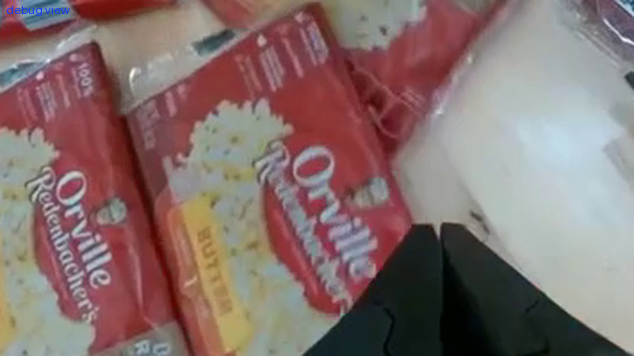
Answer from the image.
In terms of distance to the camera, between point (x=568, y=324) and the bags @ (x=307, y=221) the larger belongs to the bags @ (x=307, y=221).
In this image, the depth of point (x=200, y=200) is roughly 23.7 cm.
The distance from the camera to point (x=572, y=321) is 6.7 cm.
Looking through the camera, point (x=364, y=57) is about 22.9 cm away.
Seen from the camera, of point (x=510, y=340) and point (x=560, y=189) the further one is point (x=560, y=189).
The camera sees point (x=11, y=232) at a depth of 25.8 cm.
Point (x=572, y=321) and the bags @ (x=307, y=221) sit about 15.8 cm from each other.
